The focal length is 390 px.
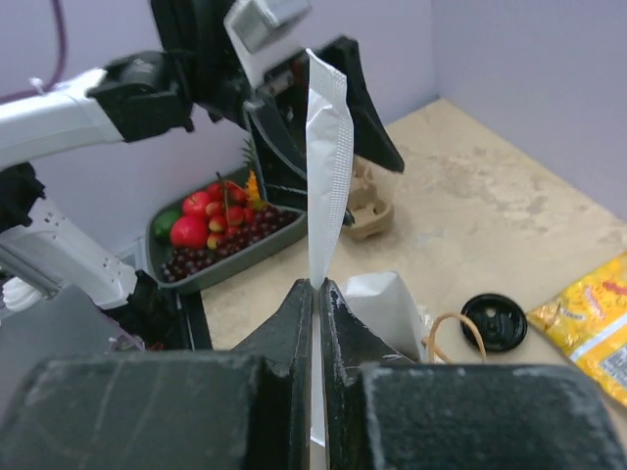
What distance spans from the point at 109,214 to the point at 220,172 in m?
0.26

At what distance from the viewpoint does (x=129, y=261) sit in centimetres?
88.1

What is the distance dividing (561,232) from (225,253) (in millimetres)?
605

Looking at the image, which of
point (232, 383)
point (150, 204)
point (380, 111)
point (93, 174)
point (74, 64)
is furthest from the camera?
point (380, 111)

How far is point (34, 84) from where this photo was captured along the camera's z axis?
361 millimetres

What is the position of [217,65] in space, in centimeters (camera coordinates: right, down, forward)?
(-9.0, -15.3, 33.2)

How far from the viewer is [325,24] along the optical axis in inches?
29.94

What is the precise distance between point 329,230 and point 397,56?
2.824 feet

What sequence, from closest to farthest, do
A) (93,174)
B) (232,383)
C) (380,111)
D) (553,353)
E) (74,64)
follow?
(232,383), (553,353), (74,64), (93,174), (380,111)

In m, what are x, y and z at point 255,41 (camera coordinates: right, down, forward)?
(-0.045, -0.136, 0.260)

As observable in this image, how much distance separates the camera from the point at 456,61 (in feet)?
2.73

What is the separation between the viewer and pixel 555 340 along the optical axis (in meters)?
0.51

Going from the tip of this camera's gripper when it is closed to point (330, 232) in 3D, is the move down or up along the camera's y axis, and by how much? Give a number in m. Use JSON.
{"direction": "up", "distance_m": 0.021}

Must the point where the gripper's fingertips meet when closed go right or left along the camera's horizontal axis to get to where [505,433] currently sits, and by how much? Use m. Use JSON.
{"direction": "right", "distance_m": 0.016}

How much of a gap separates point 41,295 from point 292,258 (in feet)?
1.75

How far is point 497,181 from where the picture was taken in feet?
2.41

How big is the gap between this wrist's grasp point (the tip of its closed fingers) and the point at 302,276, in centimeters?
58.0

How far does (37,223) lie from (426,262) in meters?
0.57

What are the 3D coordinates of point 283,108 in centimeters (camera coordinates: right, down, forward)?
(-3.1, -11.1, 32.0)

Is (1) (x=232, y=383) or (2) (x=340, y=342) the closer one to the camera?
(1) (x=232, y=383)

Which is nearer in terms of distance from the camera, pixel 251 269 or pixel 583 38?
pixel 583 38

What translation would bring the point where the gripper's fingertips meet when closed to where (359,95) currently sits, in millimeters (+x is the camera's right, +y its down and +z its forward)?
(34, -144, 183)

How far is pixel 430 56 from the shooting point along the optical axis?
0.90 m

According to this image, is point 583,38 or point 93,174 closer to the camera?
point 583,38

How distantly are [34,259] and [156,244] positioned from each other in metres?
0.32

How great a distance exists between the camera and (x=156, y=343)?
69.4 cm

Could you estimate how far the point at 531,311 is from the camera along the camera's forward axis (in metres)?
0.55
